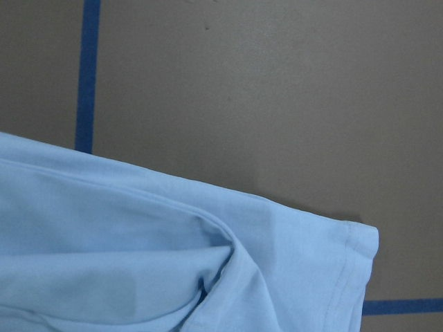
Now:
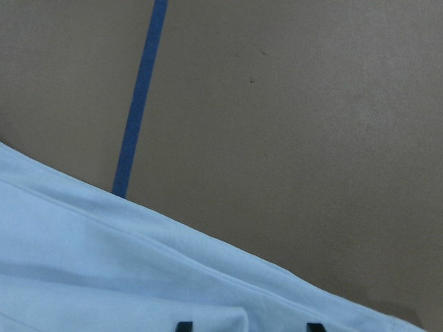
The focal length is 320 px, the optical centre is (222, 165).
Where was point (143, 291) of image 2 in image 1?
[130, 243]
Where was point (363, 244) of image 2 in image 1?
[318, 168]
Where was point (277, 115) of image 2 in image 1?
[236, 60]
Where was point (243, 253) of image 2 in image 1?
[224, 190]
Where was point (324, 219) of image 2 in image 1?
[286, 151]
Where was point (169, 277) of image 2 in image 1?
[155, 224]
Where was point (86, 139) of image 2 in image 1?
[32, 94]
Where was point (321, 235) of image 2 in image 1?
[285, 165]
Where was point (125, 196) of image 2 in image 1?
[92, 152]
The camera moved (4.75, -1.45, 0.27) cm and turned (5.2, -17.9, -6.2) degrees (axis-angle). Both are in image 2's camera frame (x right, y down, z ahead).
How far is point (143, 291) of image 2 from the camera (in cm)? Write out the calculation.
Match in image 1: (130, 243)
Lens distortion: small
With the camera's turn undone = (130, 243) rotated by (-5.2, 17.9, 6.2) degrees = (222, 266)
Shift in x = 222 - 143 = 79 px
Pixels from centre = 222 - 222 = 0 px
Depth = (focal length · move right - pixels from centre · move ahead) / shift = (320 · 4.75 - 0 · 0.27) / 79 = (1520 - 0) / 79 = 1520 / 79 = 19.2 cm
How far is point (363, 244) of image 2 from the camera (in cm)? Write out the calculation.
Match in image 1: (318, 168)
Lens distortion: small
With the camera's turn undone = (318, 168) rotated by (-5.2, 17.9, 6.2) degrees = (441, 218)
Shift in x = 441 - 363 = 78 px
Pixels from centre = 441 - 222 = 219 px
Depth = (focal length · move right - pixels from centre · move ahead) / shift = (320 · 4.75 - 219 · 0.27) / 78 = (1520 - 59.13) / 78 = 1460.87 / 78 = 18.7 cm
